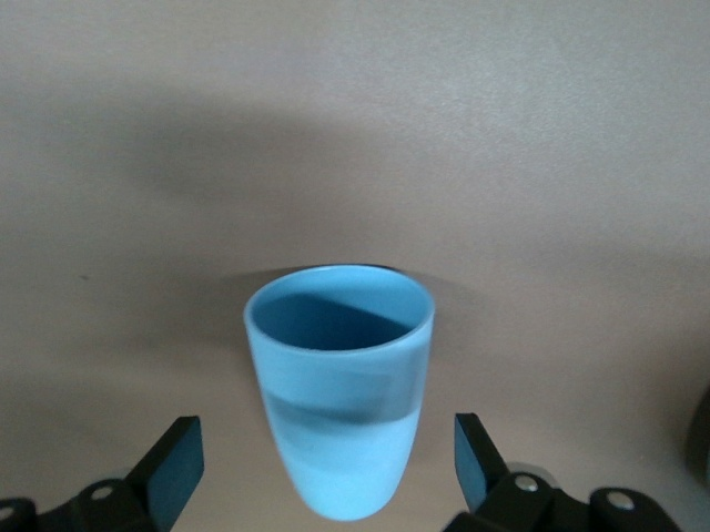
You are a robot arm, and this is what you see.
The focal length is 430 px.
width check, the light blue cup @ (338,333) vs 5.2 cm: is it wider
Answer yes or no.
yes

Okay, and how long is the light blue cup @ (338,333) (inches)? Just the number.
4.7

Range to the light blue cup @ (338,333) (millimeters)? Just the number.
225

